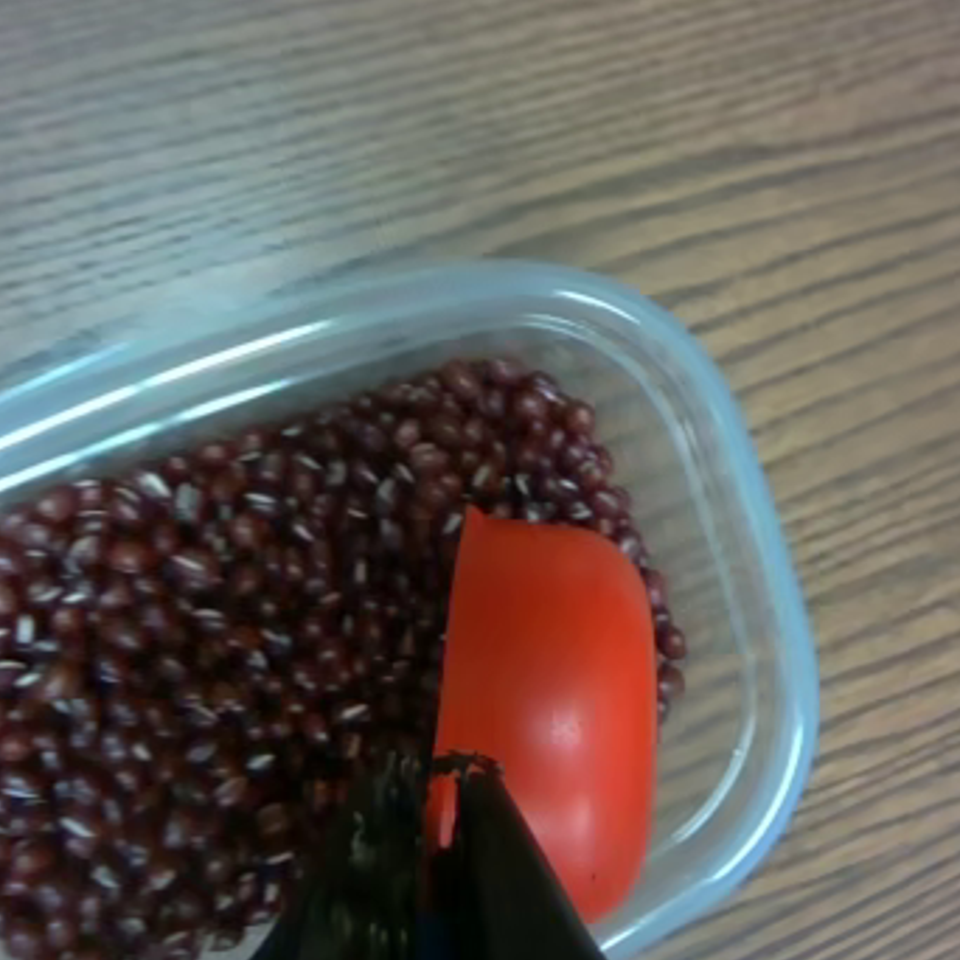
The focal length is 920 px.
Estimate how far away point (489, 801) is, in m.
0.083
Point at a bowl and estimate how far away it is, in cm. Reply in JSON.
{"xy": [152, 397], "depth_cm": 13.4}
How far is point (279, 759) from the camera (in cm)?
17.0
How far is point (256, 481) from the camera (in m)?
0.170
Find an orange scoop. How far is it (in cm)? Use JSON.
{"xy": [551, 624], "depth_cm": 12.5}
